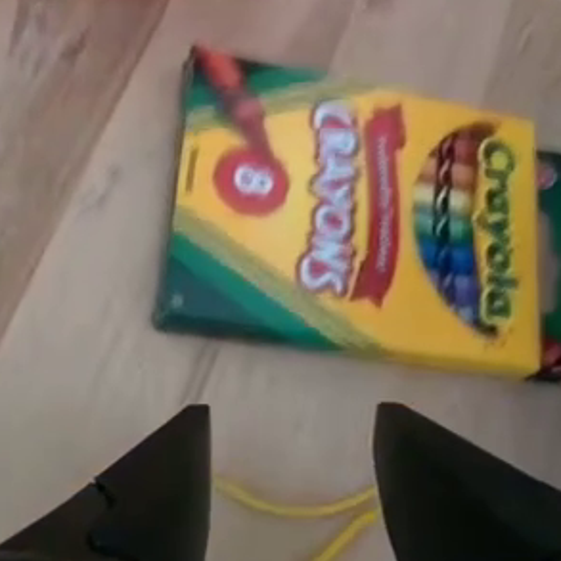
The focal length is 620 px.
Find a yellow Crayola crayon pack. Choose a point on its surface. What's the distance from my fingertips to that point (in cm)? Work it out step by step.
Where the fingertips would meet: pixel (291, 427), depth ≈ 10.9 cm
Yellow Crayola crayon pack: pixel (353, 244), depth ≈ 15.0 cm
Forward = object depth - fingertip depth = 15.0 - 10.9 = 4.1 cm
Right of the fingertips ≈ 1.9 cm
Down from the fingertips ≈ -3.7 cm
Distance = √(forward² + right² + down²) = √(4.1² + 1.9² + (-3.7)²) = 5.8 cm
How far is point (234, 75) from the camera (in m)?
0.153
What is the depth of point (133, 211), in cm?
15.1
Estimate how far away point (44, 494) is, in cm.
13.4
